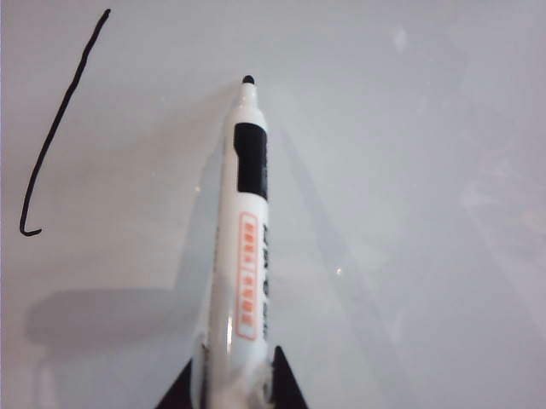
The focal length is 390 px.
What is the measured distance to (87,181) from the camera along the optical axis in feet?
0.651

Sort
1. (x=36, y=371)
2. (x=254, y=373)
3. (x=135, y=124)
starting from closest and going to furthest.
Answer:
(x=254, y=373)
(x=135, y=124)
(x=36, y=371)

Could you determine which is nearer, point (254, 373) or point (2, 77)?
point (254, 373)

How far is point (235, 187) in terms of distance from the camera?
11.1 cm

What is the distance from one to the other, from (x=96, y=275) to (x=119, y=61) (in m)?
0.118

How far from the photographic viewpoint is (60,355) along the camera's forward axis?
0.243 meters

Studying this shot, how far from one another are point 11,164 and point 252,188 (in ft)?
0.529

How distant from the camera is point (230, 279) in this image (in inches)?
3.82

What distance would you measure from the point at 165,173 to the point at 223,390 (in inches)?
5.03

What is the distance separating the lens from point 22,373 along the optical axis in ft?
0.830

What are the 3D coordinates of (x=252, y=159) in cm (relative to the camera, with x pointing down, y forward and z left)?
(-1.3, 11.8, 0.8)

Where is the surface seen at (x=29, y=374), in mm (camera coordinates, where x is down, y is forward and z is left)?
(112, 252, 162)

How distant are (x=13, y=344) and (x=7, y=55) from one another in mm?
179

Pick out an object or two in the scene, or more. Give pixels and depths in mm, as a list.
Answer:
- marker (240, 230): 104 mm

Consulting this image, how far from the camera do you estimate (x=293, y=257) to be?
192 millimetres

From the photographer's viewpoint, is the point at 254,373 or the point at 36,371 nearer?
the point at 254,373

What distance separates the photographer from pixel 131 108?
18.0cm

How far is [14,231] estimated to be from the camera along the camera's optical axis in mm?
219
